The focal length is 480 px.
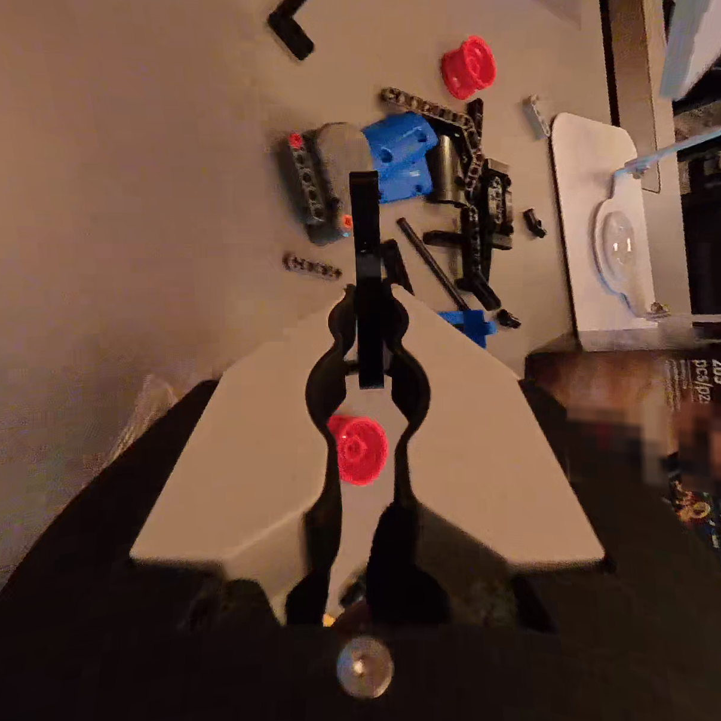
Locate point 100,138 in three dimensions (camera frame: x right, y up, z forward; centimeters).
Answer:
(-9.5, 8.2, 17.4)

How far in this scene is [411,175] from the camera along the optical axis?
0.866 ft

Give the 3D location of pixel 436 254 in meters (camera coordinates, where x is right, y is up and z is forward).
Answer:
(0.046, 0.067, 0.289)

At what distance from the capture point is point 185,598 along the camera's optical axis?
0.200ft

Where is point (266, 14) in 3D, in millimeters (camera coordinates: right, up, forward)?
(-44, 164, 217)

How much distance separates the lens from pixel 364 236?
0.141m

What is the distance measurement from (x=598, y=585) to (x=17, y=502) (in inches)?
6.71

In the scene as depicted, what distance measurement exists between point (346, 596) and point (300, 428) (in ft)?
0.605

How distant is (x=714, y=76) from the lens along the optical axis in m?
1.590

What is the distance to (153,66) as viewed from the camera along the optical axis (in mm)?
185

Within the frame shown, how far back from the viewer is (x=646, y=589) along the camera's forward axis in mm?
62

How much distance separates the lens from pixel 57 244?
165 mm

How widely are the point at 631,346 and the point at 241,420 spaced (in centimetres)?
29.1

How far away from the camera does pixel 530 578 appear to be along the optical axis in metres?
0.063

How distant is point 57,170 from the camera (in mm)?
165
